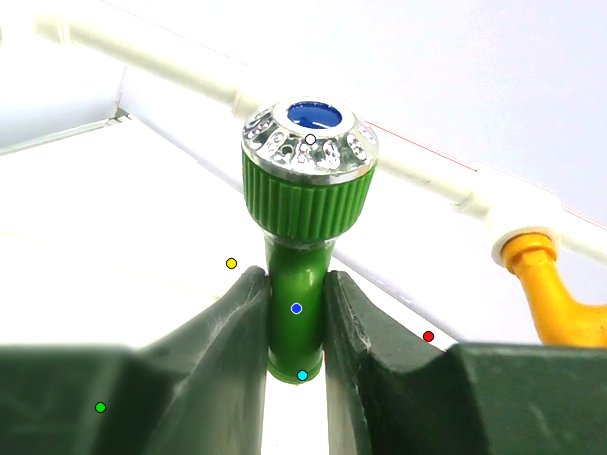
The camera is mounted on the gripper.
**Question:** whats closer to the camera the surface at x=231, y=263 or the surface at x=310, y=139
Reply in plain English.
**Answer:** the surface at x=310, y=139

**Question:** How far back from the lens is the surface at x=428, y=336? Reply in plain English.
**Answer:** Depth: 73.0 centimetres.

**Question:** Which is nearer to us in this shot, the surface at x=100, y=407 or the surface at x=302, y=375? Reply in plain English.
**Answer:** Pretty sure it's the surface at x=100, y=407.

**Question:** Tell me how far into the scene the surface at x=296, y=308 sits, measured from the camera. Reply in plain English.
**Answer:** The surface at x=296, y=308 sits about 12.8 centimetres away.

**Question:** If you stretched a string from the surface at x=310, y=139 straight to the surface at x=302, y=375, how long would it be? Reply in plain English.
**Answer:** The distance is about 7.9 centimetres.

